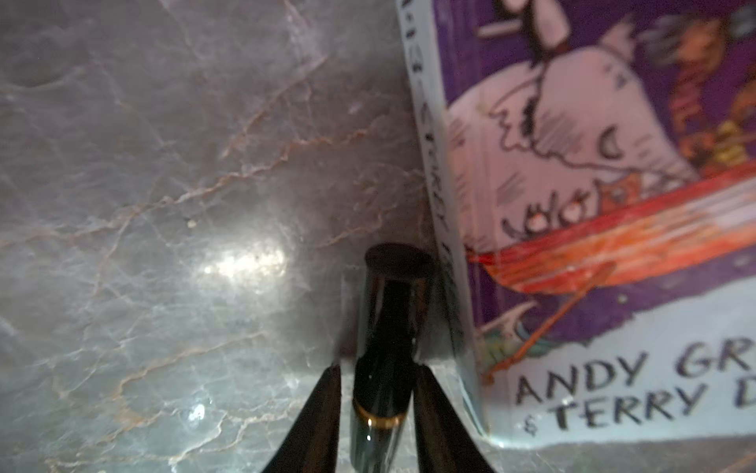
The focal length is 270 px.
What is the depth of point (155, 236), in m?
0.077
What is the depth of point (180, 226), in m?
0.076
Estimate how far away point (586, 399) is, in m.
0.077
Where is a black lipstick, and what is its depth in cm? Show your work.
Location: (400, 267)
Endpoints: (358, 356), (413, 362)
Size in the image = sqrt((413 - 358)^2 + (362 - 356)^2) = 55 px
Actual size ≈ 1.7 cm
Distance = focal length * actual size / size in the image = 270 * 1.7 / 55 = 8.3 cm
